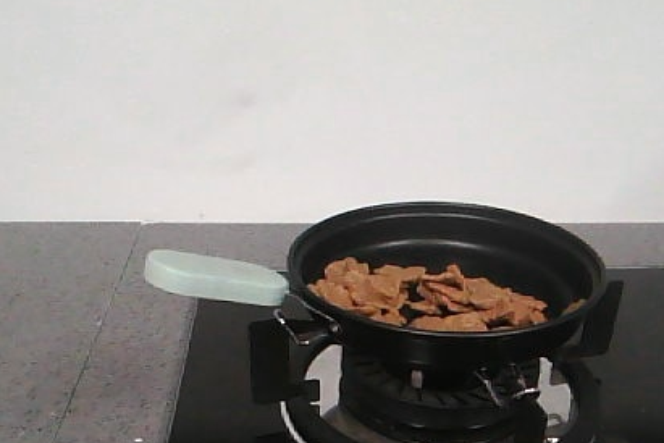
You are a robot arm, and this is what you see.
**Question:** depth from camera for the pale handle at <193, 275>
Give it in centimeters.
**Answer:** 32.9 centimeters from the camera.

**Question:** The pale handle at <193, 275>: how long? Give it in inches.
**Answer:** Best guess, 2.4 inches.

